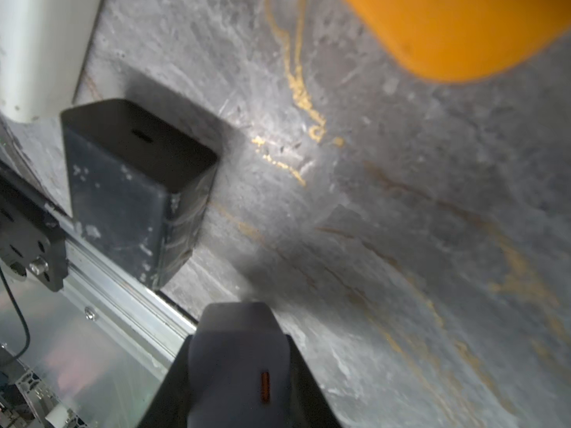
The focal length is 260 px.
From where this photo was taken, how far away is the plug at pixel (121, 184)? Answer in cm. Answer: 7.2
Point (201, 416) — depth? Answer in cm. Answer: 6.9
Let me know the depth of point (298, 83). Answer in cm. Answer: 7.2
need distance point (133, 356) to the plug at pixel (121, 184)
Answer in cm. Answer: 17.9
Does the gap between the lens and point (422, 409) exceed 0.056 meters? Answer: Yes
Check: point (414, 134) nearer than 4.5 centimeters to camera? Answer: No
